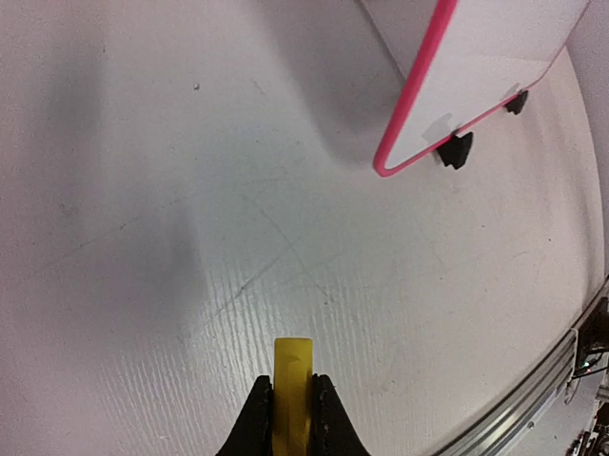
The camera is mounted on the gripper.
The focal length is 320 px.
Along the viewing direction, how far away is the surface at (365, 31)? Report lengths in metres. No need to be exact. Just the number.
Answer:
0.23
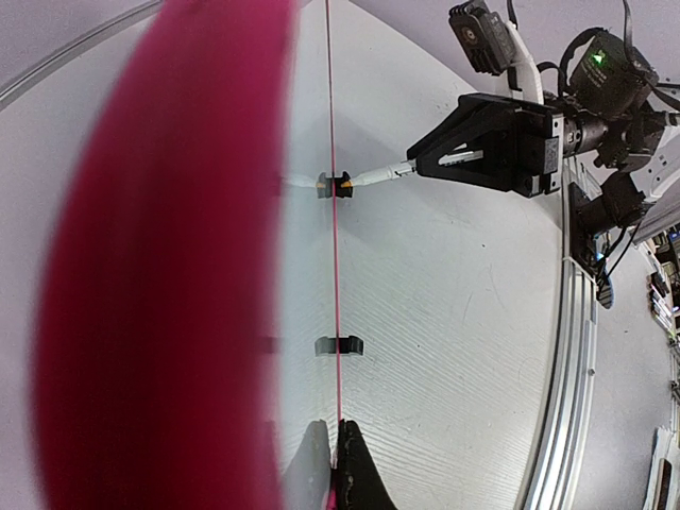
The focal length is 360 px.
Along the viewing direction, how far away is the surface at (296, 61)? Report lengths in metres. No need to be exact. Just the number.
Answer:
0.44
